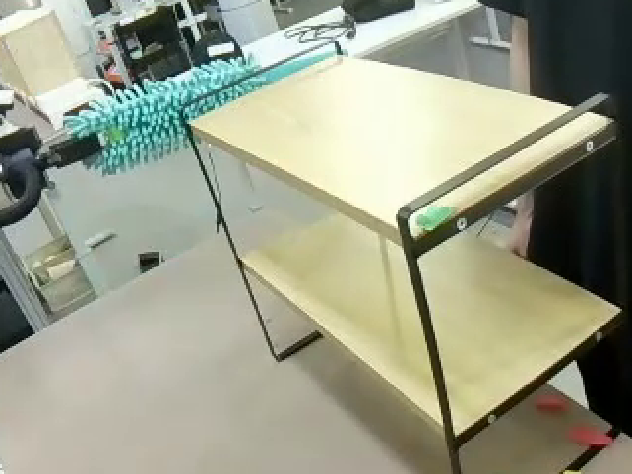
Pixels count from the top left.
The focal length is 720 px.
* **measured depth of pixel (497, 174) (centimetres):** 48.5
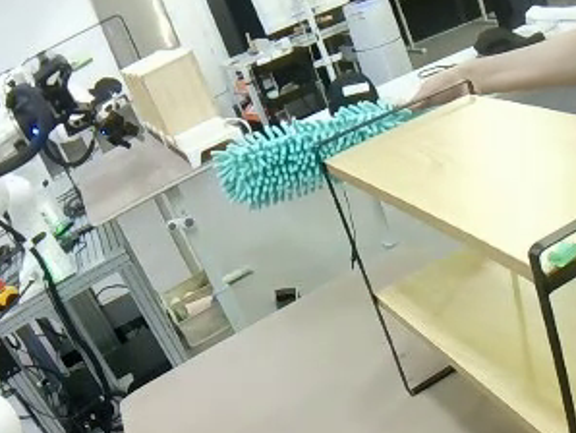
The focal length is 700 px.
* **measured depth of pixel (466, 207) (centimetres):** 55.7
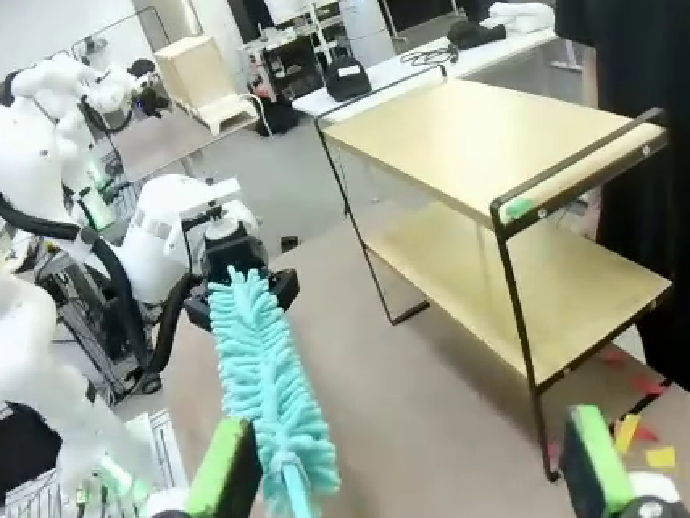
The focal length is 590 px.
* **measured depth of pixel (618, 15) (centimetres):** 58.5
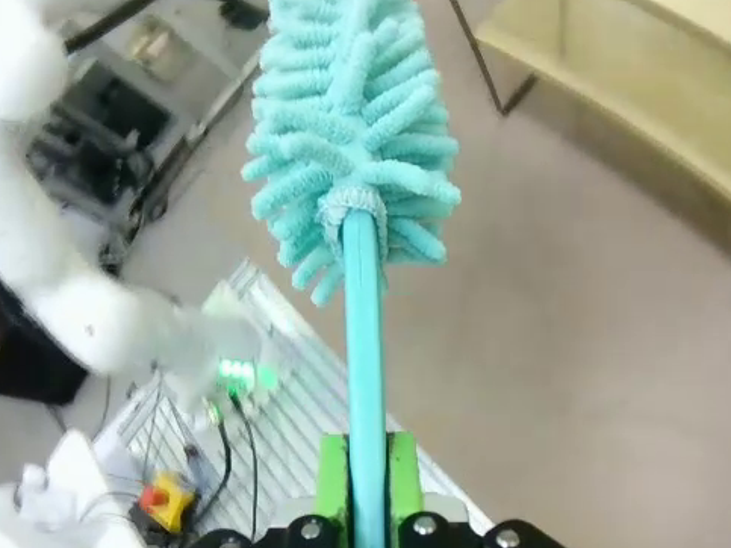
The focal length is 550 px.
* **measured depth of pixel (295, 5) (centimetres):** 17.5
